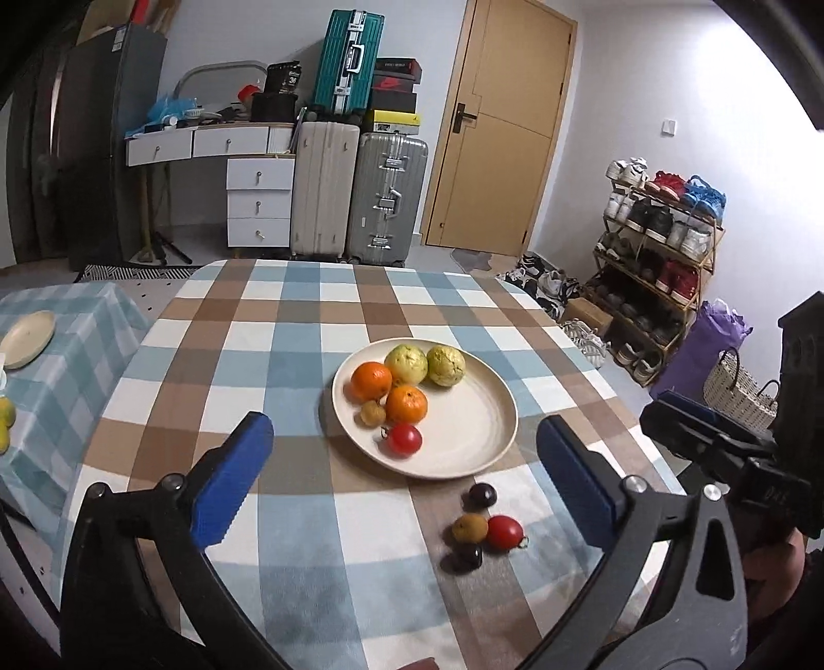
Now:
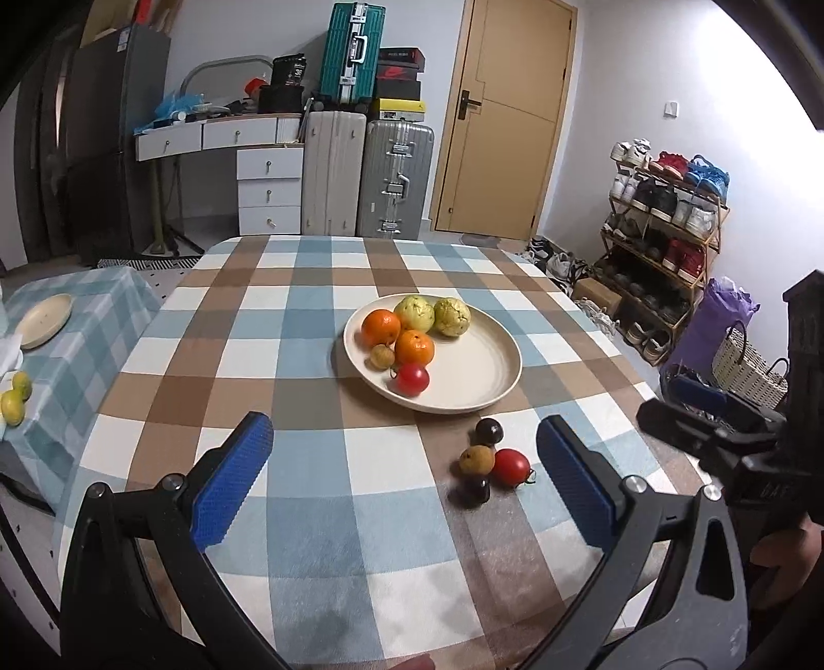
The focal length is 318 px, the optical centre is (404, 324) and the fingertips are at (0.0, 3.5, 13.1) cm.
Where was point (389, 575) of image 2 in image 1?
[382, 637]
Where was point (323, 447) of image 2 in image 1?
[313, 514]
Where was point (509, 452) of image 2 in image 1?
[502, 519]
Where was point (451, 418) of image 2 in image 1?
[444, 482]
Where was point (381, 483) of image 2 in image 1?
[372, 551]
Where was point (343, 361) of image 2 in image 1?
[331, 417]
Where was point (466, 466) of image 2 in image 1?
[459, 535]
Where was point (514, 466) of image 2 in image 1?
[507, 532]
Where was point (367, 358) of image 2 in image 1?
[357, 414]
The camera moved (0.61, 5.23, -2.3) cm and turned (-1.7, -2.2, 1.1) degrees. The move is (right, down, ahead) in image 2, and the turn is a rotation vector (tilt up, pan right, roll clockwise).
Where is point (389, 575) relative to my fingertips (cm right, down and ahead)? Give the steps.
Same point in image 1: (382, 637)
Lens distortion: too large to triangulate
Estimated depth ≈ 18.2 cm
Right of the camera ≈ -1.1 cm
Down from the camera ≈ 18.8 cm
Offset = (right, down, depth) − fingertips = (-1.1, 18.8, 18.2) − (0.0, 3.5, 13.1) = (-1.1, 15.3, 5.1) cm
Between the fingers? no
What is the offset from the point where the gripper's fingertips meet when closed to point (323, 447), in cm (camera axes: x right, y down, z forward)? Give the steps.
Same point in image 1: (313, 514)
Lens distortion: too large to triangulate
Estimated depth ≈ 27.5 cm
Right of the camera ≈ -7.6 cm
Down from the camera ≈ 11.5 cm
Offset = (right, down, depth) − fingertips = (-7.6, 11.5, 27.5) − (0.0, 3.5, 13.1) = (-7.6, 8.0, 14.4) cm
Between the fingers? no
